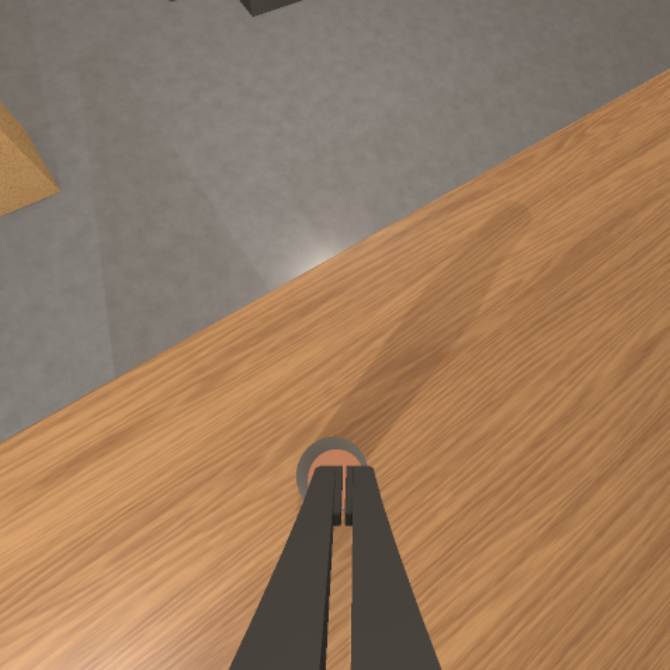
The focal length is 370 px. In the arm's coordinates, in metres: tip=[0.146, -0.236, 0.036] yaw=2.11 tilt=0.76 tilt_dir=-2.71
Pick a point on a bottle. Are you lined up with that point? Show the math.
Bottle: at (327, 460)
Spot straight below the gripper: (331, 462)
Error right in the image: about -0.002 m
Error up in the image: about 0.001 m
Image right, in the arm's axes = (cos(yaw), sin(yaw)) = (cos(2.11), sin(2.11)) = (-0.513, 0.858)
Image up, in the arm's axes = (-sin(yaw), cos(yaw)) = (-0.858, -0.513)
Move = error right * image right + error up * image up = -0.002 * (-0.513, 0.858) + 0.001 * (-0.858, -0.513) = (0.000, -0.002) m
New position = tip + move = (0.146, -0.236) + (0.000, -0.002) = (0.146, -0.238) m
Length of the move = sqrt(0.000^2 + (-0.002)^2) = 0.002 m
Lined up (within 0.02 m)? 0.002 < 0.02, so yes
